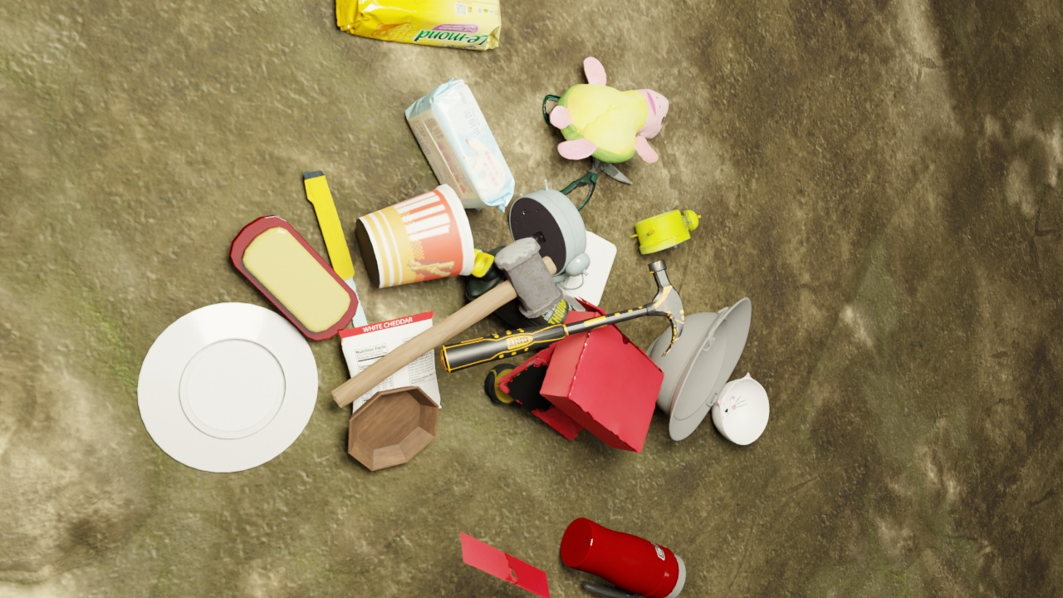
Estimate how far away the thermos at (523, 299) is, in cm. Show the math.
Opposite edges: (465, 294), (563, 295)
Physical size parallel to the image plane ~ 14.1 cm
Size in pixels = sqrt((563 - 465)**2 + (295 - 294)**2) = 98 px
Focal length ~ 760 px
Distance from the camera = focal length * physical size / size in pixels = 760 * 14.1 / 98 = 109.3 cm
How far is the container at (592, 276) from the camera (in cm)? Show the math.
Opposite edges: (599, 236), (577, 297)
Physical size parallel to the image plane ~ 10.0 cm
Size in pixels = sqrt((599 - 577)**2 + (297 - 236)**2) = 65 px
Distance from the camera = focal length * physical size / size in pixels = 760 * 10.0 / 65 = 116.9 cm
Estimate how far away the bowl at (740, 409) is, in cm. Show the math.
Opposite edges: (748, 373), (747, 445)
Physical size parallel to the image plane ~ 12.6 cm
Size in pixels = sqrt((748 - 747)**2 + (445 - 373)**2) = 72 px
Distance from the camera = focal length * physical size / size in pixels = 760 * 12.6 / 72 = 133.0 cm
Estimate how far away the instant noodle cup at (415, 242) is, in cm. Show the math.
Opposite edges: (362, 256), (470, 225)
Physical size parallel to the image plane ~ 14.7 cm
Size in pixels = sqrt((470 - 362)**2 + (256 - 225)**2) = 112 px
Distance from the camera = focal length * physical size / size in pixels = 760 * 14.7 / 112 = 99.8 cm
